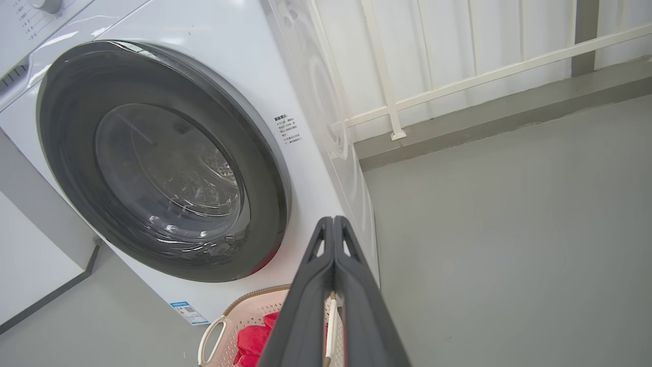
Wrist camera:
Q: Need depth of the spot at 405,176 from the camera. Measure in centimetres. A rough figure will do.
A: 114cm
Q: How far back from the lens is the spot at 552,240? Measure in centimetres. A rough figure will do.
A: 61cm
Q: Estimate the camera's range to the spot at 478,297. Measure in centimetres. A rough figure will do.
A: 57cm
Q: How far is the spot at 588,26 from the spot at 405,176? Measure in centimetres. A rough figure will do.
A: 105cm
Q: Camera distance of the spot at 226,64? Measure in centimetres. A rough figure will do.
A: 37cm
Q: Distance from camera to the spot at 540,166 minus distance to the spot at 239,335: what is it? Measure in centimetres. A rough figure will do.
A: 28cm
